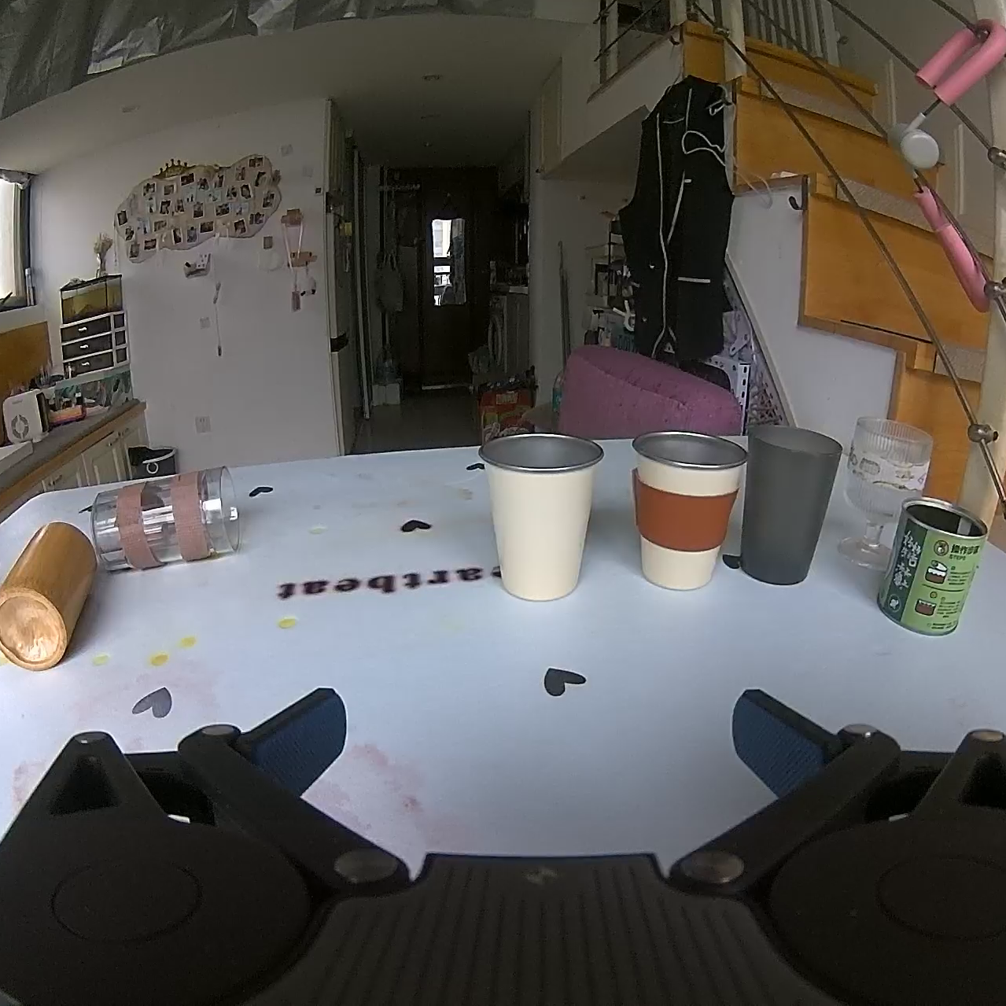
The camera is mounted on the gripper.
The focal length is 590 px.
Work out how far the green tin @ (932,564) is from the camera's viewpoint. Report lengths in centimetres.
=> 34.8 cm.
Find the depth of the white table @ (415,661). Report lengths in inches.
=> 13.8 in.
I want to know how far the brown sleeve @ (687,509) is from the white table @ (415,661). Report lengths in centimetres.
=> 20.4 cm.
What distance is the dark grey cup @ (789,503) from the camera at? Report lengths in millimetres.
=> 403 mm.
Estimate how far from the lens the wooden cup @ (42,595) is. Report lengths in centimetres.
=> 29.1 cm.
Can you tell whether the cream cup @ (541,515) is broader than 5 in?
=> No.
